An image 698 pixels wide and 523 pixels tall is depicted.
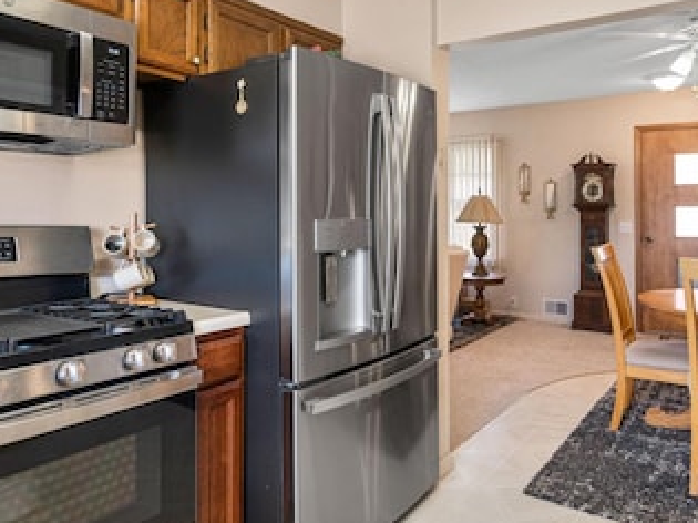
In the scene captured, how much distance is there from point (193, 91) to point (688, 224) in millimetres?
5071

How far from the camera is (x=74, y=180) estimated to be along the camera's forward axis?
2193mm

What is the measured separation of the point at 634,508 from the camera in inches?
96.8

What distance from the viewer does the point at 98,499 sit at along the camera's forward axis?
1.61 m

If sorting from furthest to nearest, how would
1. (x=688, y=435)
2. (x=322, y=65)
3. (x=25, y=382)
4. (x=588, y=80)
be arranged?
(x=588, y=80) > (x=688, y=435) > (x=322, y=65) > (x=25, y=382)

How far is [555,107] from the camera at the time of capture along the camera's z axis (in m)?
6.22

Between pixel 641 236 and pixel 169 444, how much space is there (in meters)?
5.30

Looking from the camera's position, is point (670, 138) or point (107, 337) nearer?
point (107, 337)

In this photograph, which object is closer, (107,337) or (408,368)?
(107,337)

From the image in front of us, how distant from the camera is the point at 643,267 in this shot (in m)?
5.78

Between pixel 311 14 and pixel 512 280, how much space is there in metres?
4.58

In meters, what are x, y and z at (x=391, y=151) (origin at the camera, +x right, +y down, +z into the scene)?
(0.17, -0.41, 2.24)

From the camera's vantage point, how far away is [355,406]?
2134 mm

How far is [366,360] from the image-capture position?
86.1 inches

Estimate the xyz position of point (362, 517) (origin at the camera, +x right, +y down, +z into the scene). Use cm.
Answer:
(6, 90, 219)

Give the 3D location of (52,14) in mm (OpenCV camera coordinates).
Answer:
(-855, -722, 1792)

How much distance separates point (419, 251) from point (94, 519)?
4.66 feet

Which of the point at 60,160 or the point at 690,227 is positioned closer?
the point at 60,160

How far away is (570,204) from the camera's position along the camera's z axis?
6207mm

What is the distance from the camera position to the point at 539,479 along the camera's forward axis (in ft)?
9.02

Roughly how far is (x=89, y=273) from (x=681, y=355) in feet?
9.13

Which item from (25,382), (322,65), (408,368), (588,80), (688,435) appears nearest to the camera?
(25,382)

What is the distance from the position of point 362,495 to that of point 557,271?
4737 mm
